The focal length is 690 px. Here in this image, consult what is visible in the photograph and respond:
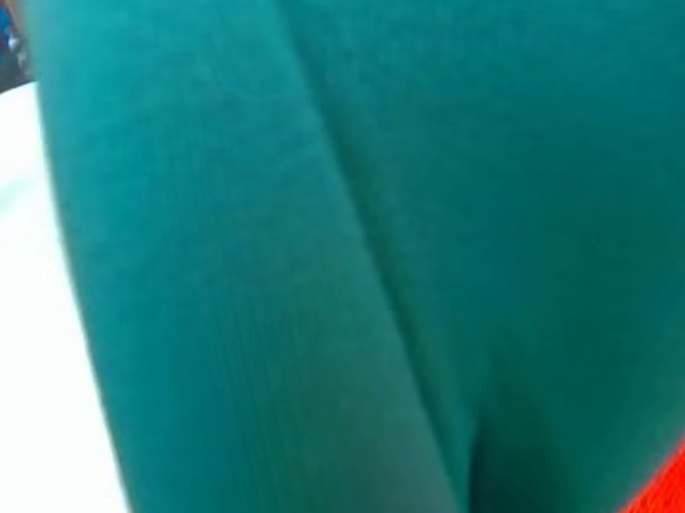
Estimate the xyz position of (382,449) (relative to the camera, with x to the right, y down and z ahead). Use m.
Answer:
(0.003, 0.015, 0.053)

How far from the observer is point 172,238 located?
0.052 m

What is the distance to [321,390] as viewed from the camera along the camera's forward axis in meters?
0.052

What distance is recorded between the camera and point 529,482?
0.062 m

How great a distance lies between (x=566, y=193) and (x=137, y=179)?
34 mm

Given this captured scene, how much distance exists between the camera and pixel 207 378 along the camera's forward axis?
51 mm

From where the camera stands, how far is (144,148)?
0.052m

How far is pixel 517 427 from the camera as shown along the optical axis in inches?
2.40

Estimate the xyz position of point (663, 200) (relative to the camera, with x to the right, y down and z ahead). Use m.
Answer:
(0.026, -0.005, 0.057)

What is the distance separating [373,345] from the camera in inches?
2.13

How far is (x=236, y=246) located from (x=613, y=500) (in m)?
0.043

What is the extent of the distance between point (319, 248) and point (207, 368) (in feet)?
0.041

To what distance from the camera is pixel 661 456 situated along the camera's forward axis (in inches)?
2.56

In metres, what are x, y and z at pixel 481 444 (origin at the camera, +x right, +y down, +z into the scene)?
(0.012, 0.017, 0.061)

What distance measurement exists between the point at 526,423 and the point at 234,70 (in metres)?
0.039

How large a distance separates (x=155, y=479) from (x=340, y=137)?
31 millimetres

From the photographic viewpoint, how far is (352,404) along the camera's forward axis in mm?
53
